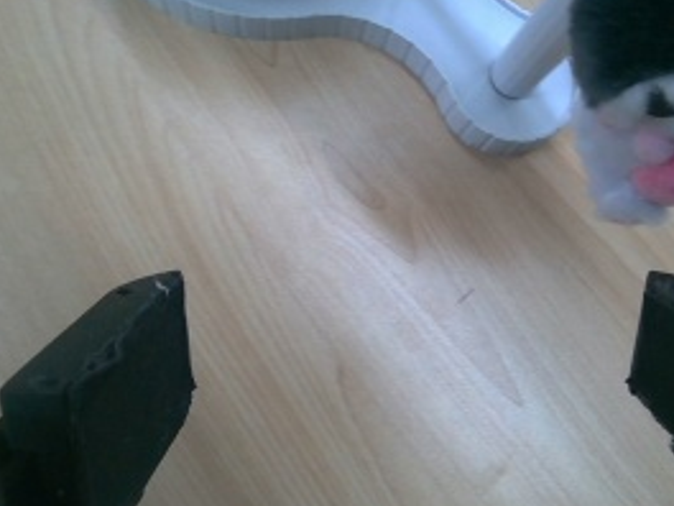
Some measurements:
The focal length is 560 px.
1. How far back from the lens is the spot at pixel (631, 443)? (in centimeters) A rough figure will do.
around 22 cm
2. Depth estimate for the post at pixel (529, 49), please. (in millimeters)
around 203 mm
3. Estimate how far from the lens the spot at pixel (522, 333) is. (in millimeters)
around 224 mm
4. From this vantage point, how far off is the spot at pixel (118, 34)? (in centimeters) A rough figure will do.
around 23 cm
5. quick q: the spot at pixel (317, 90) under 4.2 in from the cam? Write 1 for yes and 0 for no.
0
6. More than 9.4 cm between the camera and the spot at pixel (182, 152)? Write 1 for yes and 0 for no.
1
